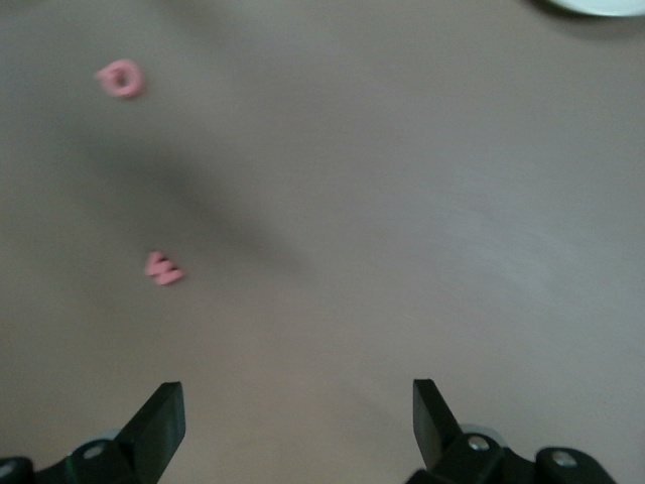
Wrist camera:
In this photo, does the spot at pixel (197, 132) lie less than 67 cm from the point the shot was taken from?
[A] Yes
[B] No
A
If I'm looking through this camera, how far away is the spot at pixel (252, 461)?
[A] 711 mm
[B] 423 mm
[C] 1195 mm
B
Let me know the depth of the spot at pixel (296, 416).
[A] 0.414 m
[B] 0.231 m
A
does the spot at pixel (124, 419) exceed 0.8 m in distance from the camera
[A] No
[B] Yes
A
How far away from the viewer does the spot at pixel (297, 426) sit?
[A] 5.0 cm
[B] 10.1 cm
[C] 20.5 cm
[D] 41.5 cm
D
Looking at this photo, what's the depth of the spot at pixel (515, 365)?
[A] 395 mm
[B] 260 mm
A
